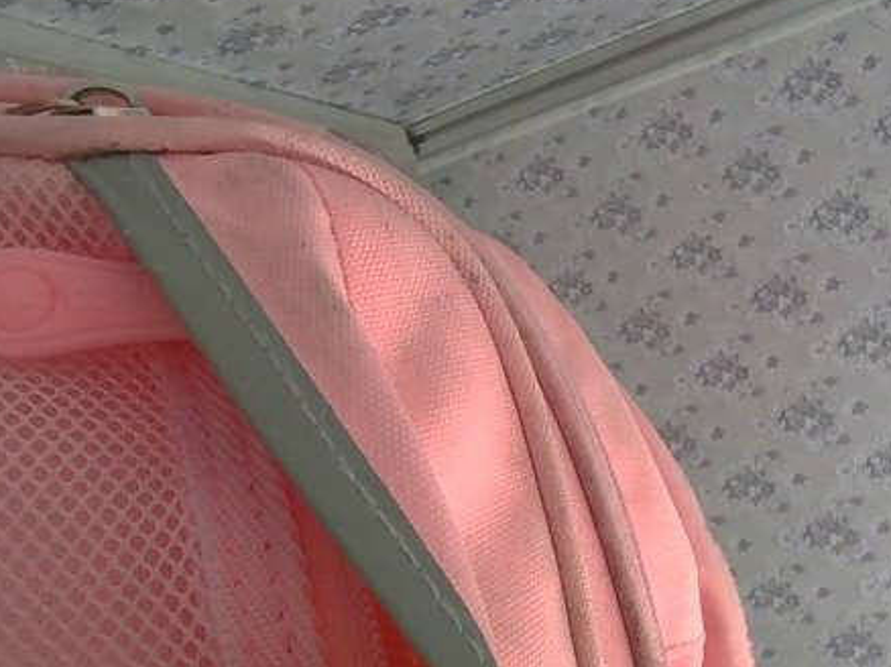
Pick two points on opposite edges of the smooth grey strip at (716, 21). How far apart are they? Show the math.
Actual size ≈ 4.9 cm
Opposite edges: (709, 1), (729, 54)
Size in pixels = √((729 − 709)² + (54 − 1)²) = 57 px
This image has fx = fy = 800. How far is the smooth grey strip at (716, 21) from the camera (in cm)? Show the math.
Depth = focal length × actual size / size in pixels = 800 × 4.9 / 57 = 68.8 cm
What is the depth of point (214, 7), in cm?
46.6
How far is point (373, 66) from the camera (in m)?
0.627
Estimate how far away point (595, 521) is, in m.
0.130
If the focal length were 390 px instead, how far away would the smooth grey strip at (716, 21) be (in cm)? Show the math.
Depth = focal length × actual size / size in pixels = 390 × 4.9 / 57 = 33.5 cm
